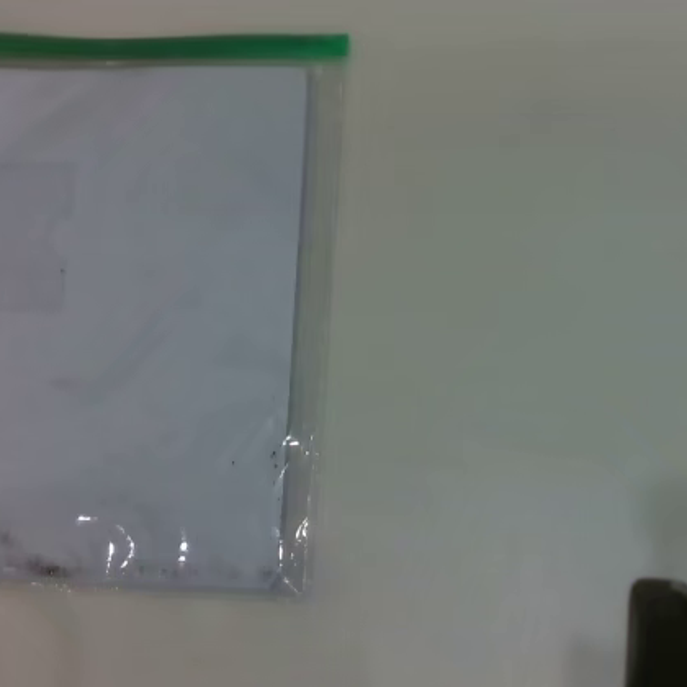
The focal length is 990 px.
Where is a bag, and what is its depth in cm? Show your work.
Location: (139, 305)
Edge pixels: (158, 589), (161, 39)
Apparent size = √((161 - 158)² + (589 - 39)²) = 550 px
Actual size ≈ 23.8 cm
Distance = focal length · actual size / apparent size = 990 · 23.8 / 550 = 42.8 cm
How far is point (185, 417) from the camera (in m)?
0.41
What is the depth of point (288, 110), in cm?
43.3
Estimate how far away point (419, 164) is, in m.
0.42
